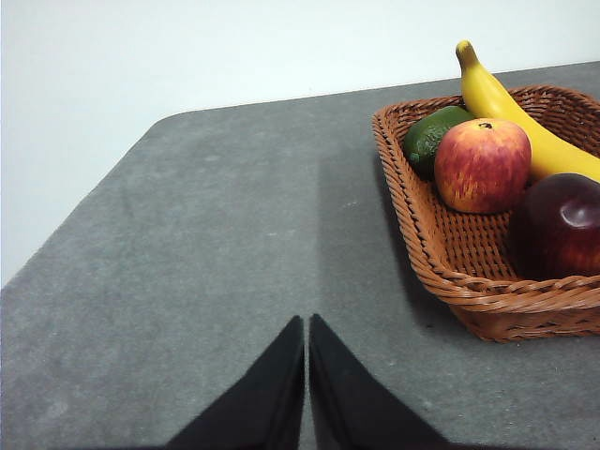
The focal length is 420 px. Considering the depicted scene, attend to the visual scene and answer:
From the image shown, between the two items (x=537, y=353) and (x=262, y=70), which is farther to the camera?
(x=262, y=70)

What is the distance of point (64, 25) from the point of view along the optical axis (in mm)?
661

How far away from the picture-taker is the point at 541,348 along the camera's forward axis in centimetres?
24.3

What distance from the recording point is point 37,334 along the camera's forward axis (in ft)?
1.006

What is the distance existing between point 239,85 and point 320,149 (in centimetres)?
26.0

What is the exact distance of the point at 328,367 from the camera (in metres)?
0.091

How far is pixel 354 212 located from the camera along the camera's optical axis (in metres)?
0.390

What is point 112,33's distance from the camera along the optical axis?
66.6cm

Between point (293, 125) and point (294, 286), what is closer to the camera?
point (294, 286)

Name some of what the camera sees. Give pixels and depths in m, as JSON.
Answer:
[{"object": "green fruit", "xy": [433, 134], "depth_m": 0.373}, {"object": "dark maroon plum", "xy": [560, 228], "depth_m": 0.230}, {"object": "wicker basket", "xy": [441, 272], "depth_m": 0.217}, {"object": "yellow banana", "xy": [516, 112], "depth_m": 0.367}, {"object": "red-orange fruit", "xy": [483, 164], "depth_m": 0.307}]

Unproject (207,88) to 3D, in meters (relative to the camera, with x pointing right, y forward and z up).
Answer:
(-0.164, 0.705, 0.226)

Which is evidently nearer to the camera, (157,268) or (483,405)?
(483,405)

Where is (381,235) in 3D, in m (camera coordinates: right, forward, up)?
(0.061, 0.353, -0.009)

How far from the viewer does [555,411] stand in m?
0.212

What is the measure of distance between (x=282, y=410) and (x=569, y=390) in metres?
0.202

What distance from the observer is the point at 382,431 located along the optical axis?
0.069 metres

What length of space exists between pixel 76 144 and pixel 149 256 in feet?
1.650

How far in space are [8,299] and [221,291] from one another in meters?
0.179
